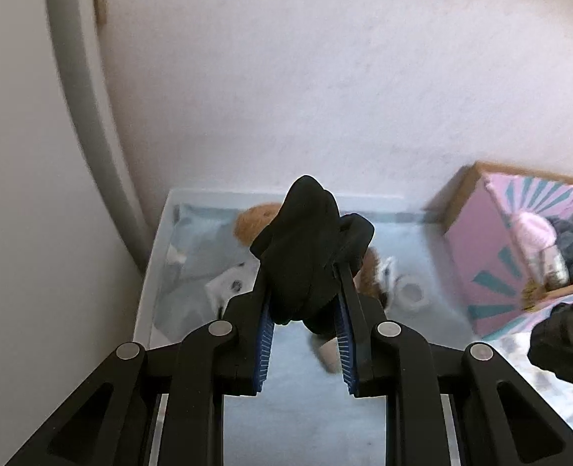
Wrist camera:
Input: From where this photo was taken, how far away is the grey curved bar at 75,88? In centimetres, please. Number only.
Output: 17.8
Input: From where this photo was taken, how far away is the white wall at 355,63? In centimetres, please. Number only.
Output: 23.1
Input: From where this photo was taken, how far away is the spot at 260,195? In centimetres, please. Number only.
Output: 34.7
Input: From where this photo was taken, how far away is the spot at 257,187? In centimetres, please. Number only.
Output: 33.9
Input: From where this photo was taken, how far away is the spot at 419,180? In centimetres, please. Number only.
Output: 33.5
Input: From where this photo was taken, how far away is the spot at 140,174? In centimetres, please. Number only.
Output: 30.5
